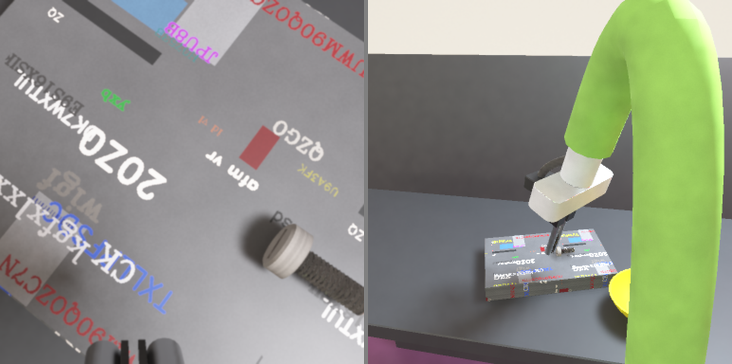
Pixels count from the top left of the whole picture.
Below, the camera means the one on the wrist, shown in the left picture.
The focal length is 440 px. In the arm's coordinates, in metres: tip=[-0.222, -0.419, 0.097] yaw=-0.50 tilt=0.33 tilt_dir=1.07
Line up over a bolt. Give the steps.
Bolt: pixel (315, 269)
Spot straight below the gripper: (132, 329)
Gap right in the image ~ 0.065 m
Gap up in the image ~ 0.019 m
Image right, in the arm's axes = (cos(yaw), sin(yaw)) = (cos(-0.50), sin(-0.50)) = (0.878, -0.479)
Image up, in the arm's axes = (-sin(yaw), cos(yaw)) = (0.479, 0.878)
Move = gap right * image right + gap up * image up = 0.065 * (0.878, -0.479) + 0.019 * (0.479, 0.878) = (0.066, -0.014) m
Target = tip + move = (-0.222, -0.419) + (0.066, -0.014) = (-0.156, -0.433) m
Distance to move = sqrt(0.066**2 + (-0.014)**2) = 0.067 m
Already lined up (within 0.02 m)? 0.067 >= 0.02, so no
